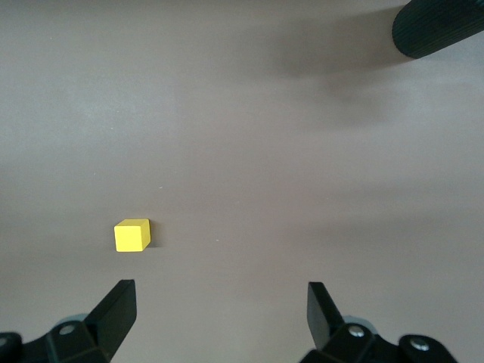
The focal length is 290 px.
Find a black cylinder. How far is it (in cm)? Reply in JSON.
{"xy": [427, 26], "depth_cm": 41.4}
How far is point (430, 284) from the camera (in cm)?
59.3
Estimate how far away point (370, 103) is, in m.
0.539
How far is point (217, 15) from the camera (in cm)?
51.8
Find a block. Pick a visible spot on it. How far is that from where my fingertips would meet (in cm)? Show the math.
Where the fingertips would meet: pixel (224, 289), depth ≈ 16.4 cm
Block: pixel (131, 232), depth ≈ 52.8 cm
Forward = object depth − fingertip depth = 52.8 − 16.4 = 36.4 cm
Right of the fingertips ≈ -19.2 cm
Down from the fingertips ≈ 3.1 cm
Distance = √(forward² + right² + down²) = √(36.4² + (-19.2)² + 3.1²) = 41.3 cm
